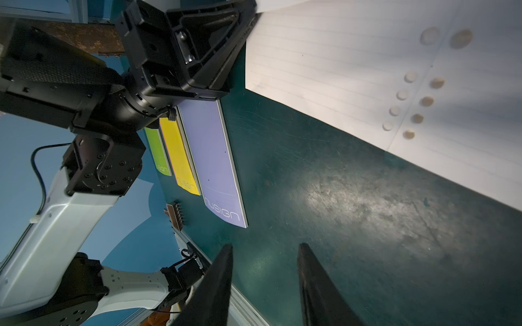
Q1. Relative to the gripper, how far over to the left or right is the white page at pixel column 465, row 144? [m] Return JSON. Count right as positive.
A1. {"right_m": 0.107}

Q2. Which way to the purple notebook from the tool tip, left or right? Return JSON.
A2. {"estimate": "left"}

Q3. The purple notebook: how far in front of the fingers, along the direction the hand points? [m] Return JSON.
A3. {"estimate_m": 0.224}

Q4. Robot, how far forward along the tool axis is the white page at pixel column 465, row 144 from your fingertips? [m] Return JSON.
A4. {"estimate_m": 0.027}

